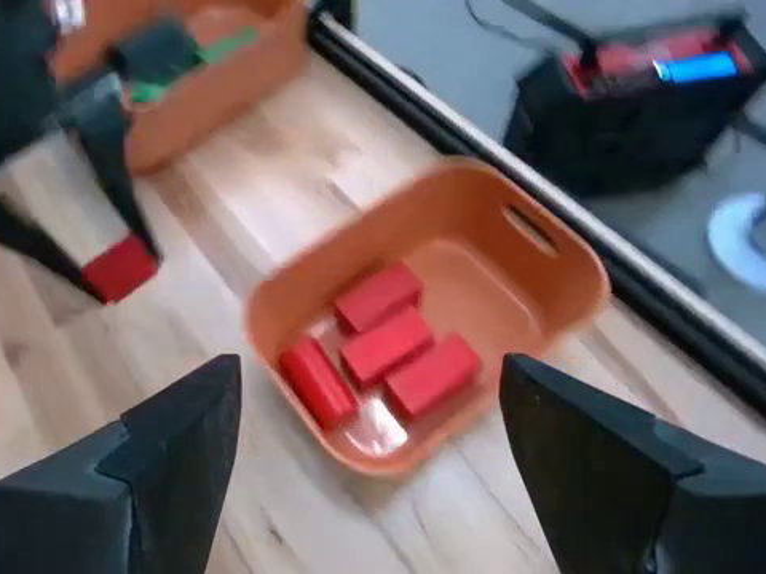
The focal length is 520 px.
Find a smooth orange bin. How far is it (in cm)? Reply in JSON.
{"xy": [511, 273], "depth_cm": 39.1}
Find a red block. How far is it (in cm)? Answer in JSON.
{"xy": [444, 369], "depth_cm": 34.2}
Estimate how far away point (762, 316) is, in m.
1.23
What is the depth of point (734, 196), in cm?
140.0
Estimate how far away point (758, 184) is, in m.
1.41
